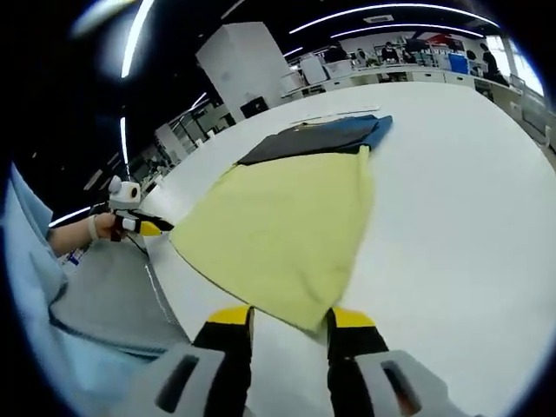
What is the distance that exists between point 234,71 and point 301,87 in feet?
3.998

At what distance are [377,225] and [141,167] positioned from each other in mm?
6139

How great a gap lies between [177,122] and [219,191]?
5.918m

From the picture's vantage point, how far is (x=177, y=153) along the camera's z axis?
15.097ft

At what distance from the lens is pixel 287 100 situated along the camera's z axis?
246.9 cm

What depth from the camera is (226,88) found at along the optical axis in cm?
246.5

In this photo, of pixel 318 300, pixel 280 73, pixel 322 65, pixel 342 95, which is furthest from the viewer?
pixel 280 73

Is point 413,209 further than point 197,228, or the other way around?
point 197,228

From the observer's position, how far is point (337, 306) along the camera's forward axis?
0.117 m

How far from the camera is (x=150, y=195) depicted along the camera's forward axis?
1.093m

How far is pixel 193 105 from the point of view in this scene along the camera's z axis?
4092 millimetres

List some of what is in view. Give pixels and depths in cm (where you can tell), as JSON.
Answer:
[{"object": "dark rectangular template", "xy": [317, 139], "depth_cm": 32.7}, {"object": "yellow garment", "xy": [283, 221], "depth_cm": 20.7}, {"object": "white table", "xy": [460, 208]}]

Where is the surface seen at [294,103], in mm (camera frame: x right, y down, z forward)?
(40, -719, 952)

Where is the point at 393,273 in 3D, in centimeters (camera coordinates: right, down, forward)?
(7.7, 3.8, 11.4)

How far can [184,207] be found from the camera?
425mm

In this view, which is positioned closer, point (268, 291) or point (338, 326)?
point (338, 326)

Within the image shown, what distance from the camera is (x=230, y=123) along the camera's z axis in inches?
125.41

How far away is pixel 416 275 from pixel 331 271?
0.222ft
